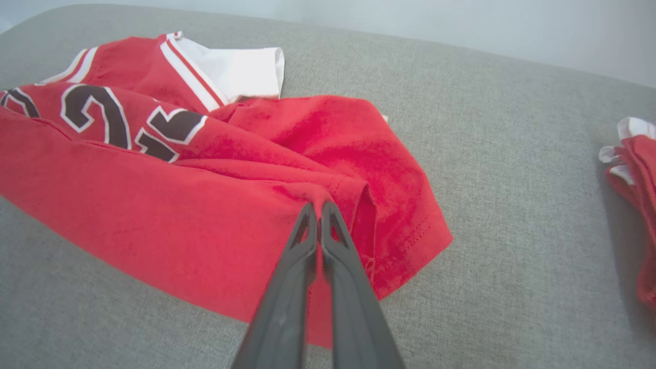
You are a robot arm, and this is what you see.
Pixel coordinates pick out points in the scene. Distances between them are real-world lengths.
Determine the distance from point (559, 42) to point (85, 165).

Approximately 0.583m.

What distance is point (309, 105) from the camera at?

Approximately 0.176m.

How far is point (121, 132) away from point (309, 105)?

Approximately 0.130m.

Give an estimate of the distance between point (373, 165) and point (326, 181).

Approximately 0.044m.

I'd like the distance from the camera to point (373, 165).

Approximately 0.159m.

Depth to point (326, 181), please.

Approximately 0.130m.

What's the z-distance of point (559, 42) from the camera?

Approximately 0.358m.

